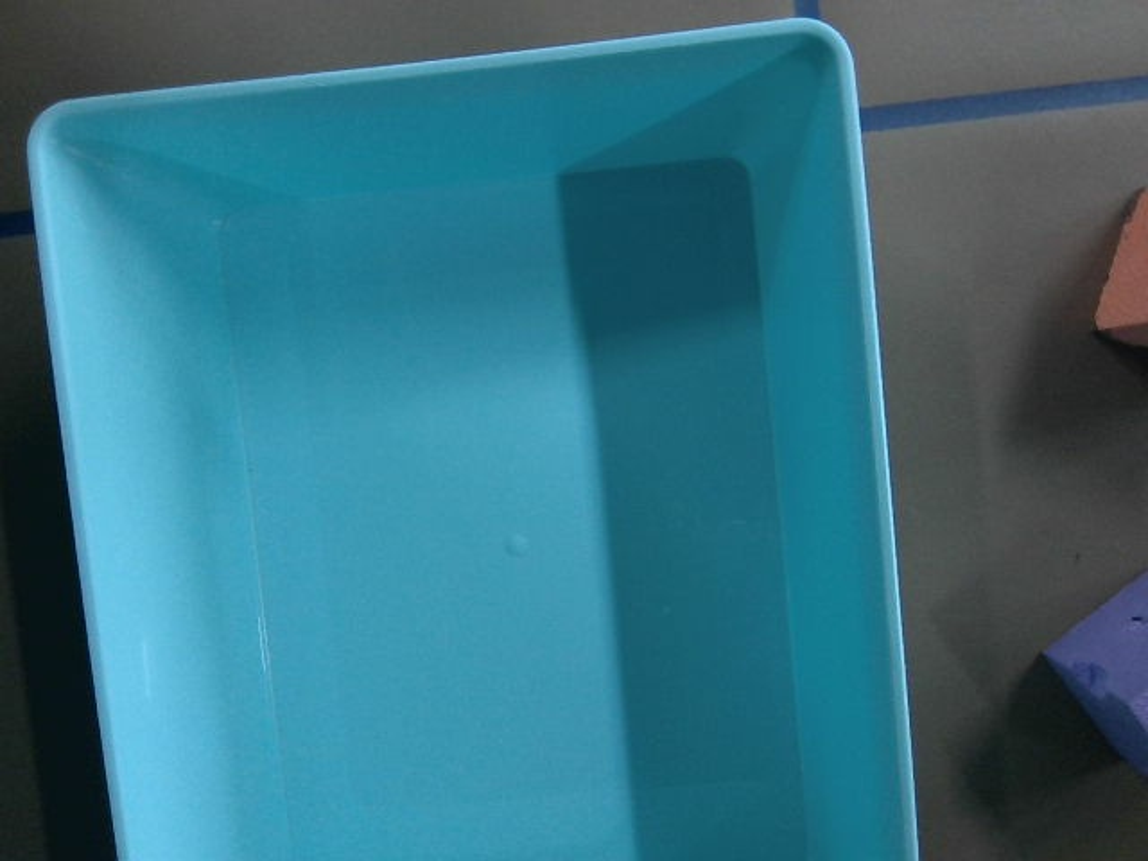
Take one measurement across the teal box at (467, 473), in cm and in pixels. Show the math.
Physical span: about 24.5 cm
Opposite edges: (74, 509), (883, 437)
Apparent span = sqrt((883 - 74)^2 + (509 - 437)^2) = 812 px
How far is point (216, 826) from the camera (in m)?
0.311
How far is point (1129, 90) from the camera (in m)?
0.338
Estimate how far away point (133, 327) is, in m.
0.287
